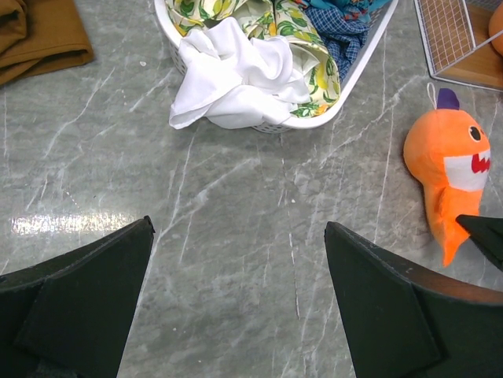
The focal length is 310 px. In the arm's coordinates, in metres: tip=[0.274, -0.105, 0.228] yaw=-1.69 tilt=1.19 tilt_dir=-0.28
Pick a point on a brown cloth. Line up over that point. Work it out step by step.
Brown cloth: at (56, 43)
Going straight down, the gripper lands at: (175, 254)
Gap right in the picture ≈ -0.145 m
Gap up in the picture ≈ 0.209 m
Picture right, in the arm's axes = (cos(yaw), sin(yaw)) = (cos(-1.69), sin(-1.69)) = (-0.119, -0.993)
Picture up, in the arm's axes = (-sin(yaw), cos(yaw)) = (0.993, -0.119)
Move = gap right × picture right + gap up × picture up = -0.145 × (-0.119, -0.993) + 0.209 × (0.993, -0.119) = (0.225, 0.119) m
Goal = tip + move = (0.274, -0.105) + (0.225, 0.119) = (0.499, 0.014) m
Distance to move = √(0.225² + 0.119²) = 0.255 m
Already lined up (within 0.02 m)? 0.255 ≥ 0.02, so no
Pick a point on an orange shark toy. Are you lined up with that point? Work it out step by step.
Orange shark toy: at (446, 149)
Going straight down, the gripper lands at: (175, 254)
Gap right in the picture ≈ 0.342 m
Gap up in the picture ≈ 0.150 m
Picture right, in the arm's axes = (cos(yaw), sin(yaw)) = (cos(-1.69), sin(-1.69)) = (-0.119, -0.993)
Picture up, in the arm's axes = (-sin(yaw), cos(yaw)) = (0.993, -0.119)
Move = gap right × picture right + gap up × picture up = 0.342 × (-0.119, -0.993) + 0.150 × (0.993, -0.119) = (0.108, -0.357) m
Goal = tip + move = (0.274, -0.105) + (0.108, -0.357) = (0.382, -0.462) m
Distance to move = √(0.108² + (-0.357)²) = 0.373 m
Lined up (within 0.02 m)? 0.373 ≥ 0.02, so no
